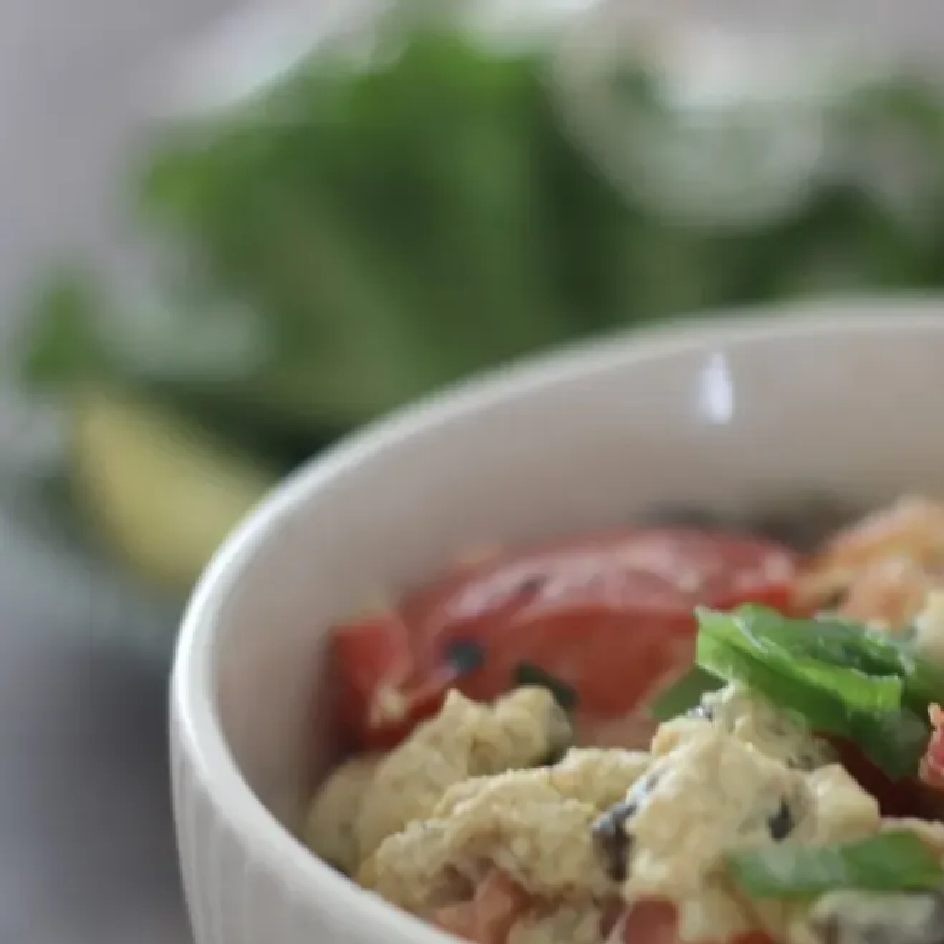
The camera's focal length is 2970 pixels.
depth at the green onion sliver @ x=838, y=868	234 mm.
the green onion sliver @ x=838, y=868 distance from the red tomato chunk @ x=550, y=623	64 mm.
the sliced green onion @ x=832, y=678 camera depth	252 mm.
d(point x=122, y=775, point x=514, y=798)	150 mm.
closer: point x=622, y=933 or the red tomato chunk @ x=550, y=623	Point x=622, y=933.
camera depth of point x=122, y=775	386 mm.
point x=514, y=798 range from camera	248 mm.
